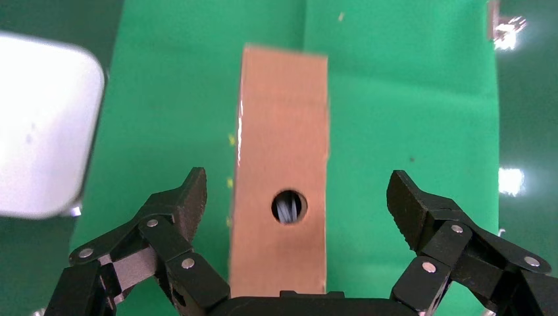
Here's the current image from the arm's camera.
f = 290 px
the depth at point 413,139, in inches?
16.7

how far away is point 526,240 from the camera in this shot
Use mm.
415

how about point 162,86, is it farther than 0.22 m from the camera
yes

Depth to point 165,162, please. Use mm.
402

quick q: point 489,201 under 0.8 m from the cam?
yes

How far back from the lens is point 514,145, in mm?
432

